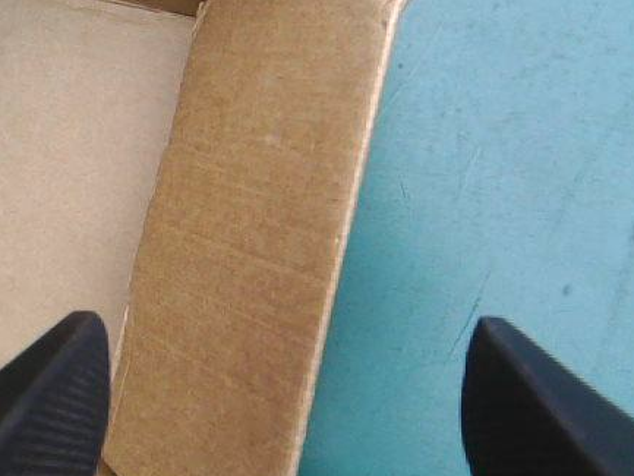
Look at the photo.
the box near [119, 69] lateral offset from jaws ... left 7.0 cm
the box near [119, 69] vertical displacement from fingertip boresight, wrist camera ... up 0.6 cm
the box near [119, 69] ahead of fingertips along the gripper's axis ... 20.2 cm
